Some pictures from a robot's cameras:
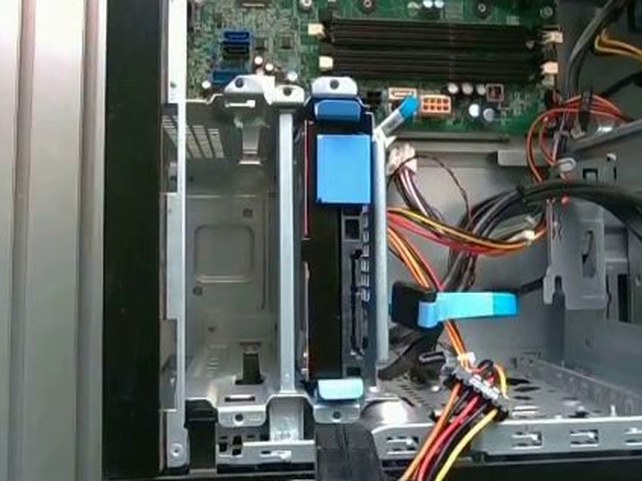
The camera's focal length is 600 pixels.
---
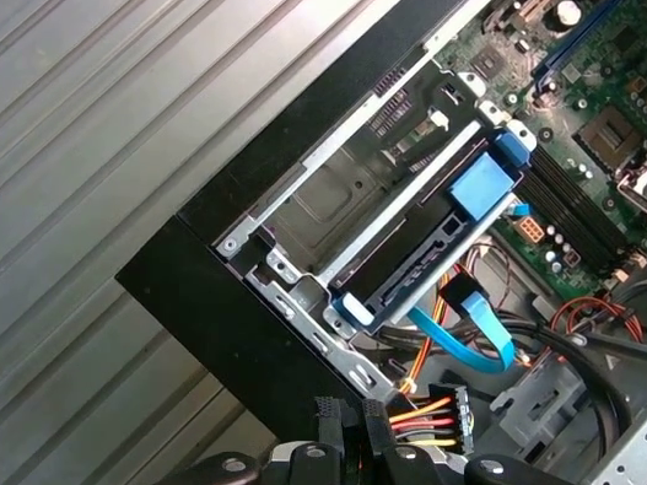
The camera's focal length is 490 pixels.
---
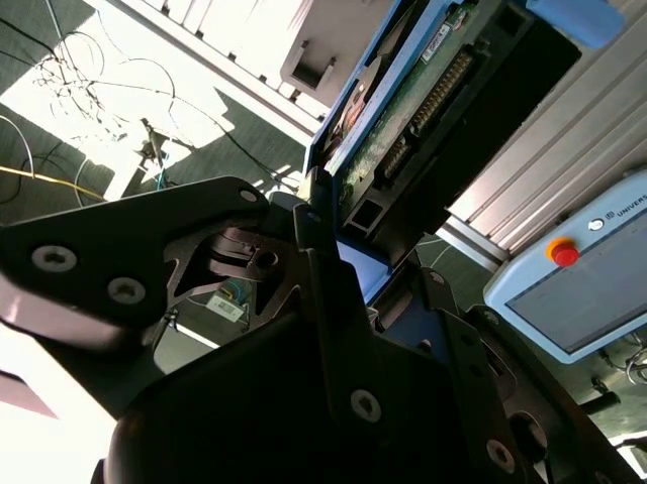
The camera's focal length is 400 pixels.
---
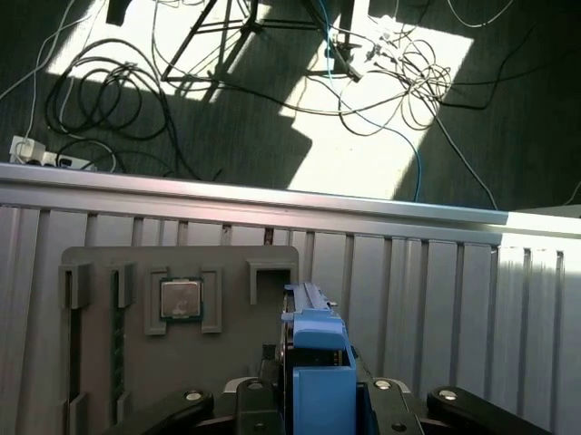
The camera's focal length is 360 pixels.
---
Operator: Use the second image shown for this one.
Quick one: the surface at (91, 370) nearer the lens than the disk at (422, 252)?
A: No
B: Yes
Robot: A
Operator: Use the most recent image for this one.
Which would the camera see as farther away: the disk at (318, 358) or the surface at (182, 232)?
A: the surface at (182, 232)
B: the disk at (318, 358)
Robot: A
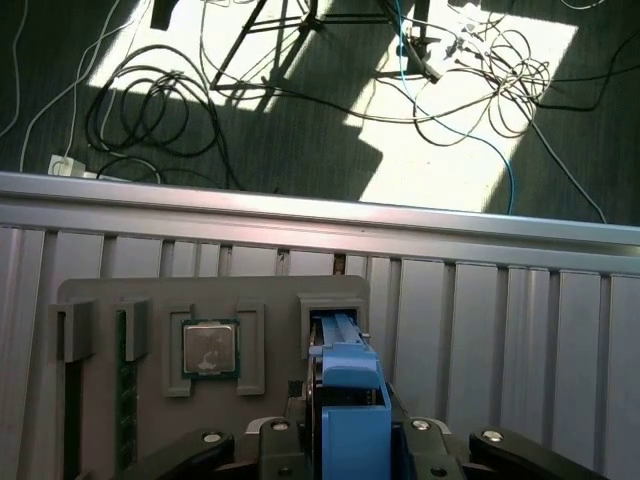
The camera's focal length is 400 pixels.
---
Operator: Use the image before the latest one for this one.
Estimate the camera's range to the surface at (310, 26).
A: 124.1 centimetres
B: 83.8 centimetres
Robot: A
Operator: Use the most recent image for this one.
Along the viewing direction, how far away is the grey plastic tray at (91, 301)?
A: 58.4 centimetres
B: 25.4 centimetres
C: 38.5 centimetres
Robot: B
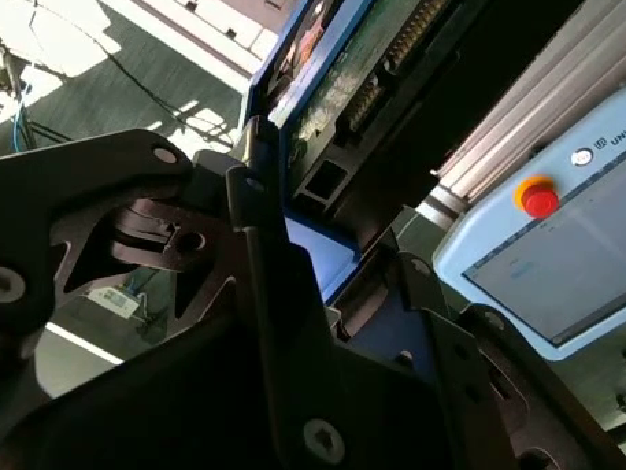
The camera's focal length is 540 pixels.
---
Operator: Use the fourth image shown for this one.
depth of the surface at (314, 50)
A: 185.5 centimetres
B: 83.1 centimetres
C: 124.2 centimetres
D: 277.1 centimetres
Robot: C
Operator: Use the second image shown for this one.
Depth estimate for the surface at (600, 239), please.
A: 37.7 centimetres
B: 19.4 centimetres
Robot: A
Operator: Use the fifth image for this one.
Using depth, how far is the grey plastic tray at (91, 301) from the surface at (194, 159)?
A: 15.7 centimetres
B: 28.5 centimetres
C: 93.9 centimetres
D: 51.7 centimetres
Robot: C
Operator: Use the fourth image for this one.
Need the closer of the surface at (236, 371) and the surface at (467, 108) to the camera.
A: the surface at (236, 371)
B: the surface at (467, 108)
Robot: A
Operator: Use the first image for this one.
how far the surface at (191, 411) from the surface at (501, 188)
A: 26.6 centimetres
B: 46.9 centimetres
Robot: A
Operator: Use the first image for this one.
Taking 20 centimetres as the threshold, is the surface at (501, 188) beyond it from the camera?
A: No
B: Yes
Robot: B
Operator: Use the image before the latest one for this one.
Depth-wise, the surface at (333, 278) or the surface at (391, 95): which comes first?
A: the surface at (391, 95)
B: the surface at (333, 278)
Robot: B
